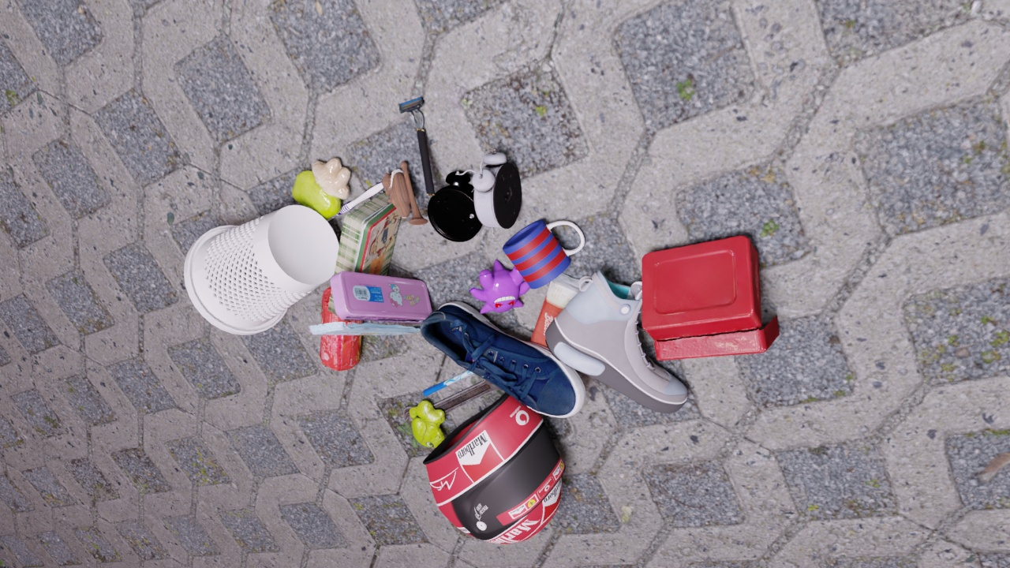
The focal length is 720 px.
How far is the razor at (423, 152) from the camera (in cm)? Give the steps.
Opposite edges: (405, 101), (434, 193)
Physical span across the line of sight ~ 14.4 cm
Apparent span = sqrt((434 - 405)**2 + (193 - 101)**2) = 96 px
Distance from the camera = focal length * physical span / apparent span = 720 * 14.4 / 96 = 108.0 cm
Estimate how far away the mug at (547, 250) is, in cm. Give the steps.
Opposite edges: (516, 269), (577, 225)
Physical span across the line of sight ~ 11.2 cm
Apparent span = sqrt((577 - 516)**2 + (269 - 225)**2) = 75 px
Distance from the camera = focal length * physical span / apparent span = 720 * 11.2 / 75 = 107.5 cm
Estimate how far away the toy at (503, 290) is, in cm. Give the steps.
Opposite edges: (469, 289), (529, 289)
Physical span across the line of sight ~ 9.6 cm
Apparent span = 529 - 469 = 60 px
Distance from the camera = focal length * physical span / apparent span = 720 * 9.6 / 60 = 115.2 cm
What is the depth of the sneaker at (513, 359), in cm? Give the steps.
Opposite edges: (431, 314), (583, 406)
Physical span across the line of sight ~ 28.1 cm
Apparent span = sqrt((583 - 431)**2 + (406 - 314)**2) = 178 px
Distance from the camera = focal length * physical span / apparent span = 720 * 28.1 / 178 = 113.7 cm
